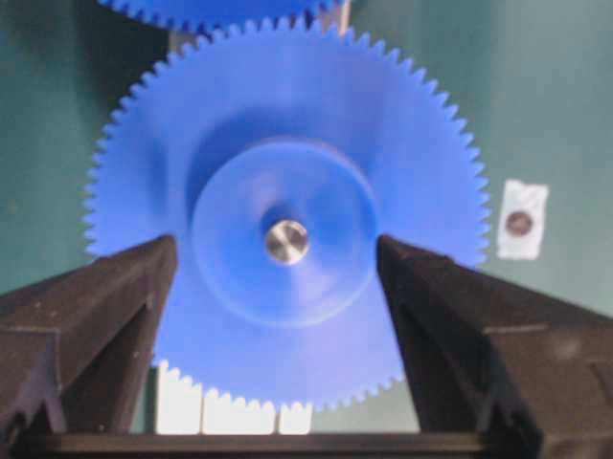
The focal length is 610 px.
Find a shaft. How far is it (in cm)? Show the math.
Position in the image: (285, 240)
Edge pixels: (272, 226), (302, 256)
Size in pixels = √((302 − 272)² + (256 − 226)²) = 42 px
Actual size ≈ 1.2 cm
Distance = focal length × actual size ÷ size in pixels = 610 × 1.2 ÷ 42 = 17.4 cm
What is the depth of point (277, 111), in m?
0.178
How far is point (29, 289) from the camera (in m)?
0.112
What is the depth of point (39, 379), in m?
0.087
